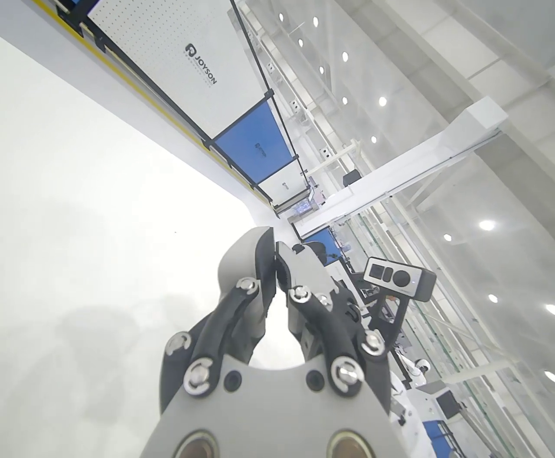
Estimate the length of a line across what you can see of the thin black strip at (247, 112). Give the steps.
Physical size ≈ 78.7 cm
Endpoints: (214, 141), (272, 91)
Size in the image = √((272 − 214)² + (141 − 91)²) = 77 px
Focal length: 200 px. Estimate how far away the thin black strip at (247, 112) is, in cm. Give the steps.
Distance = focal length × physical size ÷ size in the image = 200 × 78.7 ÷ 77 = 204.4 cm
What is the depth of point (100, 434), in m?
0.134
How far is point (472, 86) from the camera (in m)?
2.050
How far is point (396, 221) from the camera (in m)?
4.184
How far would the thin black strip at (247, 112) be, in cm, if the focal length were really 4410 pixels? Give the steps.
Distance = focal length × physical size ÷ size in the image = 4410 × 78.7 ÷ 77 = 4507.4 cm
